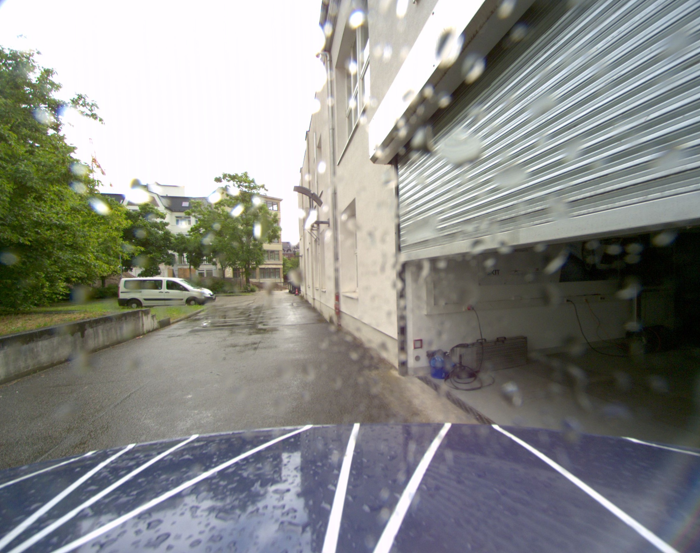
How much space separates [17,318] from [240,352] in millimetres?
7221

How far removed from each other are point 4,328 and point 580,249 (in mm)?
10278

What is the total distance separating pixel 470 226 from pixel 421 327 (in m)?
2.00

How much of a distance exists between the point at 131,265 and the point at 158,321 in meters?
24.9

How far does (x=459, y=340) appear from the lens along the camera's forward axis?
4.02 meters

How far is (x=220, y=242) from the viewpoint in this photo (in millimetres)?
31765

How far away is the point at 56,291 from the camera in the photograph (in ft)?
30.4

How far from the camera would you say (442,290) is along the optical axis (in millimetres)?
4028

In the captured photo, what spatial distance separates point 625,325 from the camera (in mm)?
4952

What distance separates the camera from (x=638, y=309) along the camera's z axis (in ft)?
15.4

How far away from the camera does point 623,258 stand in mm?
1251

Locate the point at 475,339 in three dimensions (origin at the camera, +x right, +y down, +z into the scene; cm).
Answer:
(196, 98, 408)

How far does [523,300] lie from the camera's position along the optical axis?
4.37 metres

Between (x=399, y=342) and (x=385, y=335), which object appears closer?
(x=399, y=342)

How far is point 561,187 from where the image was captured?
60.4 inches

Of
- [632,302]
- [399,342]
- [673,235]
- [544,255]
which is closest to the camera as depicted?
[673,235]

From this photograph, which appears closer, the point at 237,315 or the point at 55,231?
the point at 55,231

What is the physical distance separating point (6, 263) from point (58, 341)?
3.51 metres

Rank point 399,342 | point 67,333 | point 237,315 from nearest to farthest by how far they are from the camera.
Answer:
1. point 399,342
2. point 67,333
3. point 237,315

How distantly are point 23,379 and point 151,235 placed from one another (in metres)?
29.3

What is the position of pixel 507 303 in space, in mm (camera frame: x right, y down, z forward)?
(2543, 443, 4261)

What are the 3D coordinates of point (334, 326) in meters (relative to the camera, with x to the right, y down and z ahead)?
(-0.46, 1.59, 8.41)

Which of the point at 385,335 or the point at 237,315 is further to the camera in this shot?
the point at 237,315
